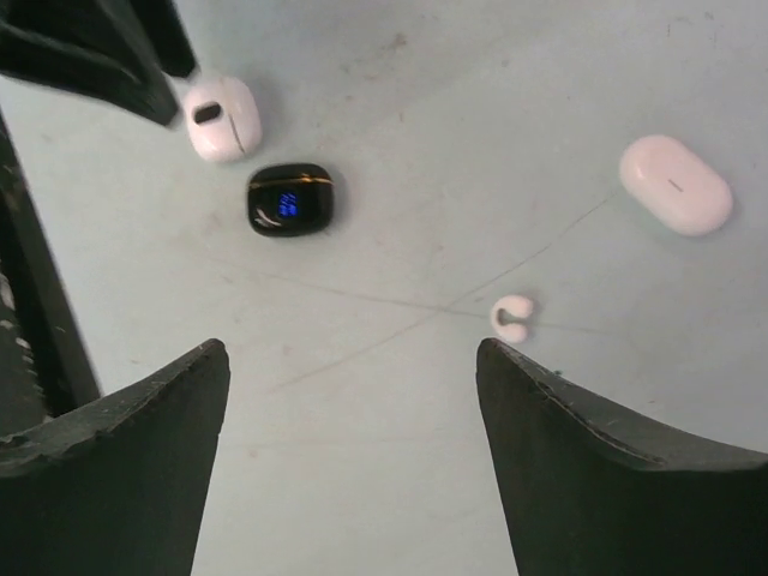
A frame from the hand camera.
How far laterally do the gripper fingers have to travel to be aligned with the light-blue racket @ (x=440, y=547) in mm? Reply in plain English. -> I don't see a light-blue racket.
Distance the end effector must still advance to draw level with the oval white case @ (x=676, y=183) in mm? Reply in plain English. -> Roughly 148 mm.
